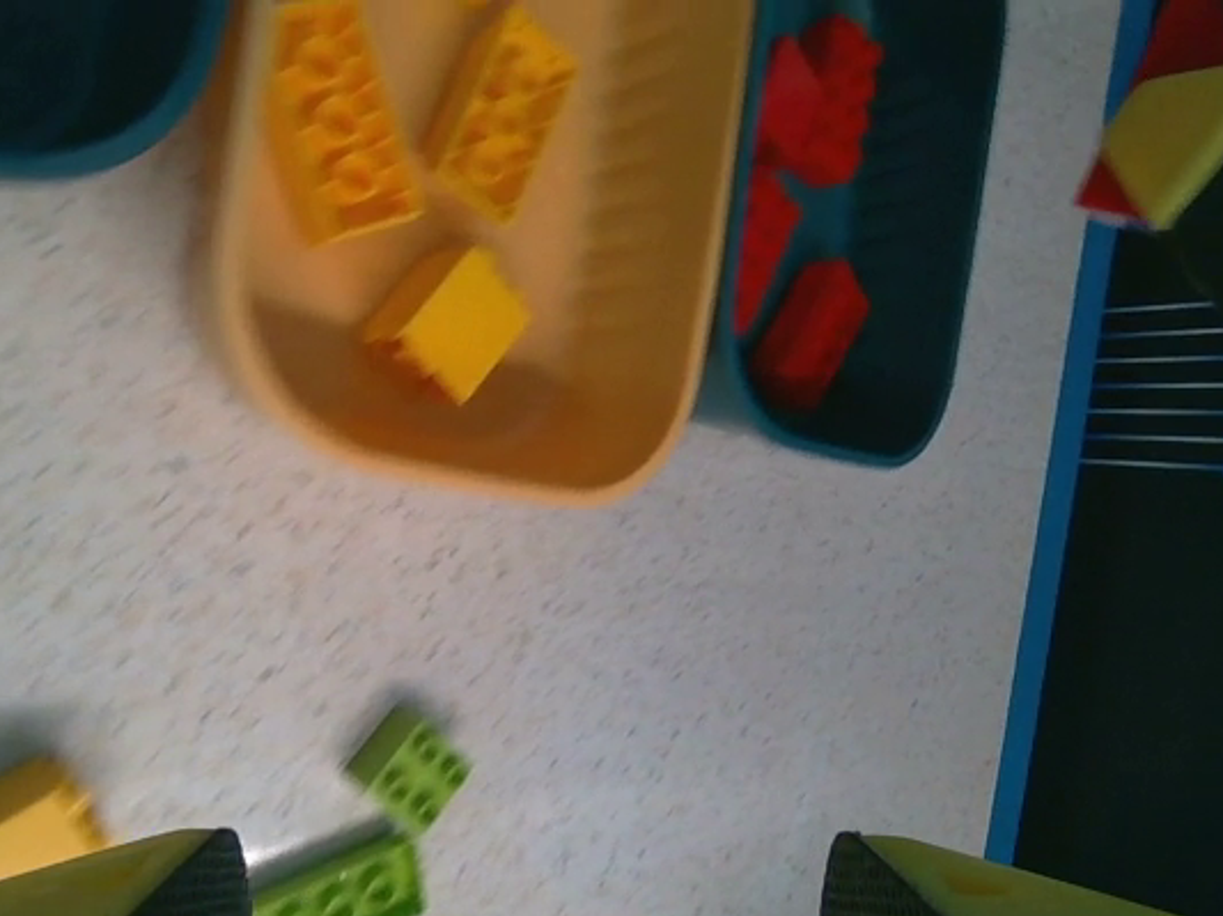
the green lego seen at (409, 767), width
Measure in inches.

1.4

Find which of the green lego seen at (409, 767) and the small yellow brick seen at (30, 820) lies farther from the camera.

green lego

